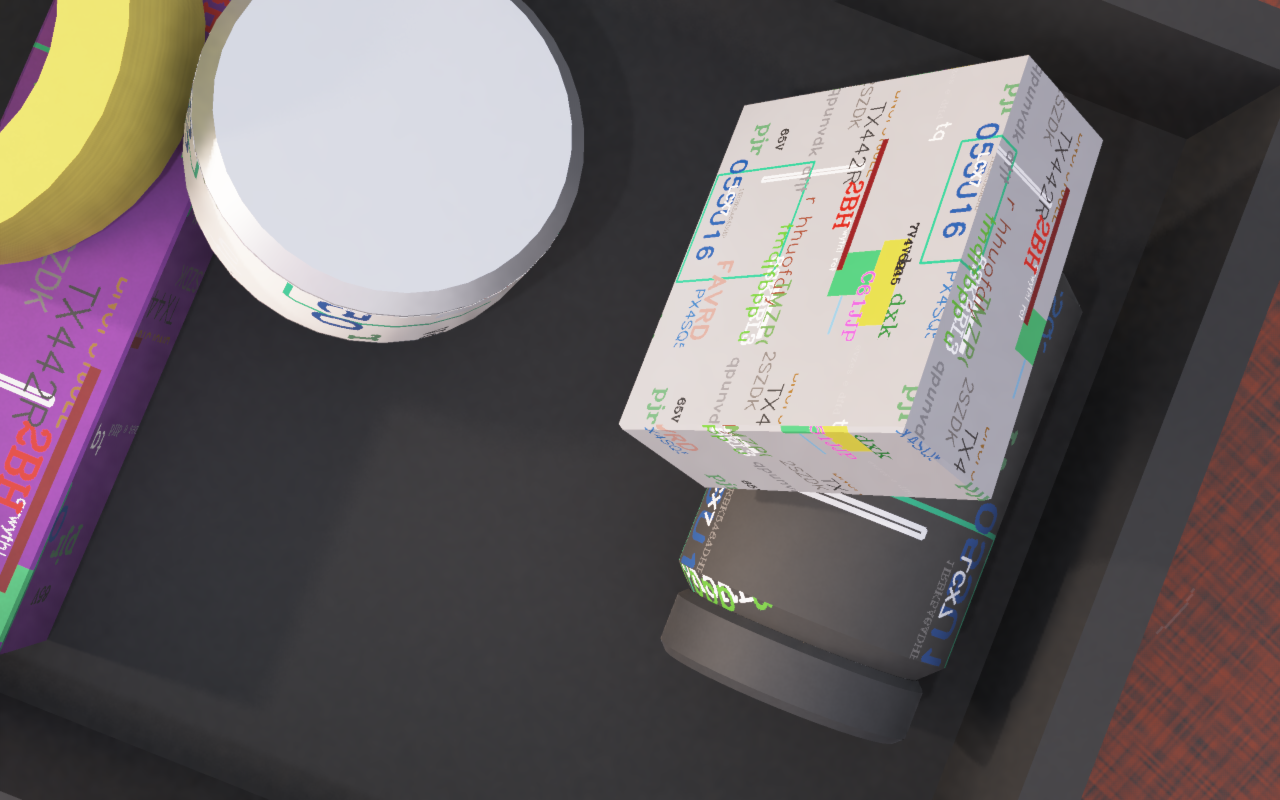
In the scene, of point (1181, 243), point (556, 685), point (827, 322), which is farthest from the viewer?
point (556, 685)

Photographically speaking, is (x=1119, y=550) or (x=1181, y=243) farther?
(x=1181, y=243)

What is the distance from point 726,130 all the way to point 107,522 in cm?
18.2

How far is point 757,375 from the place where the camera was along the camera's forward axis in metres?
0.33

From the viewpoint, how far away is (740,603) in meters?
0.37

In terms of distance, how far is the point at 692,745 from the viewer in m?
0.43

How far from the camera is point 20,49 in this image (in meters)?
0.43

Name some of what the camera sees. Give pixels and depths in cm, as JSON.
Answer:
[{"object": "box", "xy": [869, 287], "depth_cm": 32.2}]

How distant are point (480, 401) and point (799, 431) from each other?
0.13 m

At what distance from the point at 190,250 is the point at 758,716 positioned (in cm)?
17.8

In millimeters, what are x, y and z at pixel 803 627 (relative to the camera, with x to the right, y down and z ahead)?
(35, 48, 367)

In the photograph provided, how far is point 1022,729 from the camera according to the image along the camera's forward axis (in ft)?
1.23

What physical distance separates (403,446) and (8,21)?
0.477 ft

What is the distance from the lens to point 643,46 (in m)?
0.43

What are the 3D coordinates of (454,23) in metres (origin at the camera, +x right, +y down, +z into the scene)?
(-0.040, -0.082, 0.378)

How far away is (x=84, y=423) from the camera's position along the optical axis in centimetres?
39.6

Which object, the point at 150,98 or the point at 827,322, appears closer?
the point at 827,322

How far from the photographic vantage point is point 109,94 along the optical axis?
345 millimetres
